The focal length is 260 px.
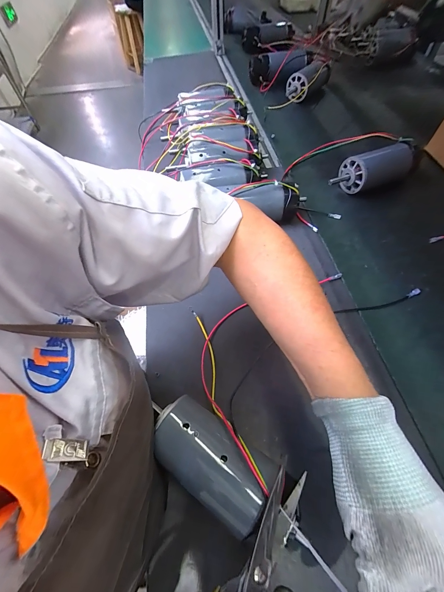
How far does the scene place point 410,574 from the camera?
0.129 metres

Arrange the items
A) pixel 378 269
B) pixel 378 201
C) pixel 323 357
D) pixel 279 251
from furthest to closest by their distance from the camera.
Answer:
pixel 378 201 → pixel 378 269 → pixel 279 251 → pixel 323 357

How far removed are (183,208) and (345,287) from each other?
345 millimetres

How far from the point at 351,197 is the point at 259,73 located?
70.3 cm

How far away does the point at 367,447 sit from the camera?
15.6cm

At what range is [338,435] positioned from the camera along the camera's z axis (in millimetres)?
169

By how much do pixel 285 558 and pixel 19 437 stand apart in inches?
11.92

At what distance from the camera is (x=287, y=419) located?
0.336 meters

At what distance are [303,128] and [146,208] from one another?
2.919ft

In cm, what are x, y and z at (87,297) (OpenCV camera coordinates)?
(-10.4, 0.1, 19.7)

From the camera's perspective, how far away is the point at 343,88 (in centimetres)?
91.3

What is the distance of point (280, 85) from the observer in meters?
0.925

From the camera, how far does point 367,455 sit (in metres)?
0.154

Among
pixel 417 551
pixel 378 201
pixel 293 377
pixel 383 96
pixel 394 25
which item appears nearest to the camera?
pixel 417 551

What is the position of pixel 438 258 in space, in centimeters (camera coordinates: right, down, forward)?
(40.9, -7.0, 48.5)

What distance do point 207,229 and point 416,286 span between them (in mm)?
415

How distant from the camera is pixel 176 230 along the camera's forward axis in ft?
0.688

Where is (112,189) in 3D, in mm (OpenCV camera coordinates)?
(-80, -78, 188)

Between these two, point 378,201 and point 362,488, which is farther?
point 378,201

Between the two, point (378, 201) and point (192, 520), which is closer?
point (192, 520)

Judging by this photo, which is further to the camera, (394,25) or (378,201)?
(394,25)

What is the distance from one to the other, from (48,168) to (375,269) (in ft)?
1.646

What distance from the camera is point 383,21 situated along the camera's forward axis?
3.030ft
